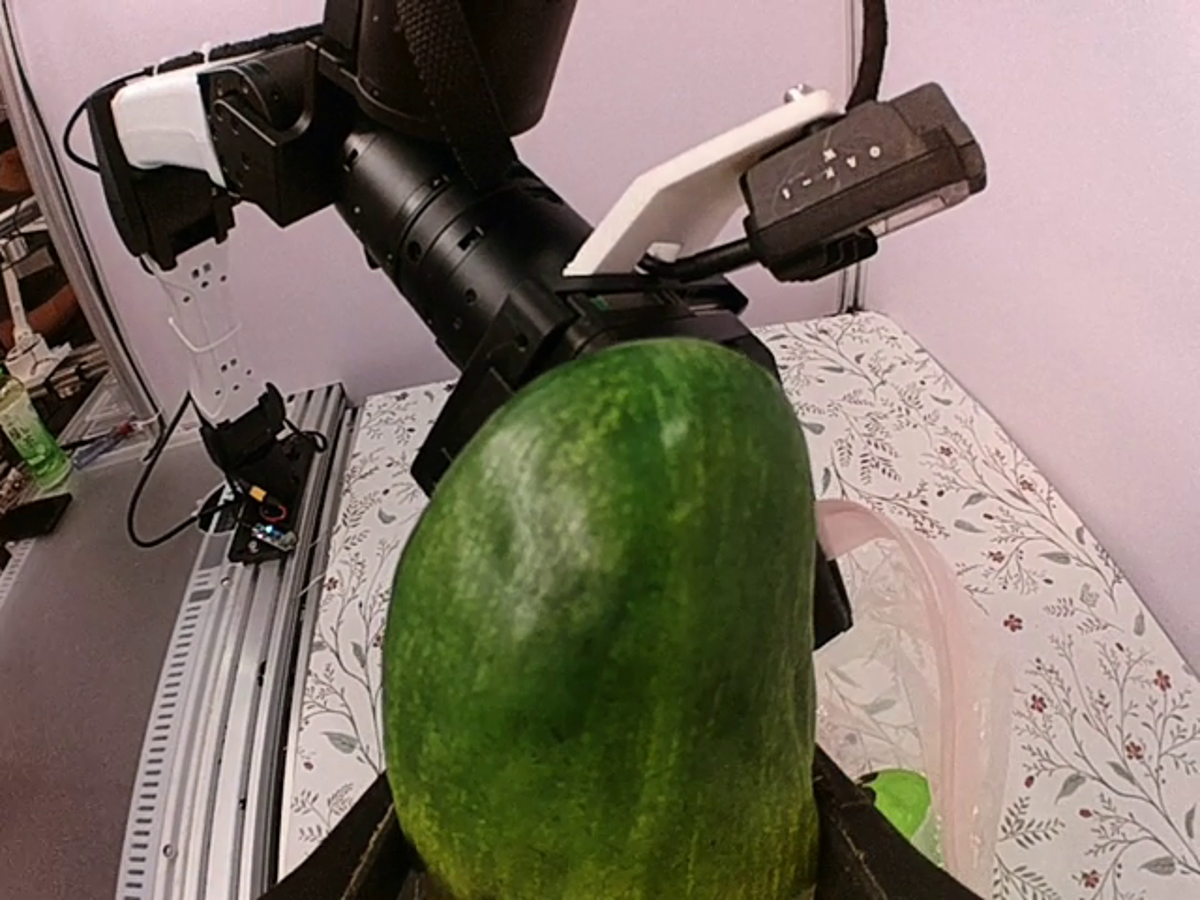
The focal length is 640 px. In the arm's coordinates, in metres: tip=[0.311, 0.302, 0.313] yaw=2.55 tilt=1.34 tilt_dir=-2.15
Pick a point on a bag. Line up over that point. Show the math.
Bag: at (914, 692)
Spot straight below the gripper: (610, 772)
Gap right in the picture ≈ 0.192 m
Gap up in the picture ≈ 0.157 m
Picture right, in the arm's axes = (cos(yaw), sin(yaw)) = (cos(2.55), sin(2.55)) = (-0.830, 0.558)
Picture up, in the arm's axes = (-sin(yaw), cos(yaw)) = (-0.558, -0.830)
Move = gap right × picture right + gap up × picture up = 0.192 × (-0.830, 0.558) + 0.157 × (-0.558, -0.830) = (-0.247, -0.023) m
New position = tip + move = (0.311, 0.302) + (-0.247, -0.023) = (0.064, 0.279) m
Length of the move = √((-0.247)² + (-0.023)²) = 0.248 m
Already lined up (within 0.02 m)? 0.248 ≥ 0.02, so no
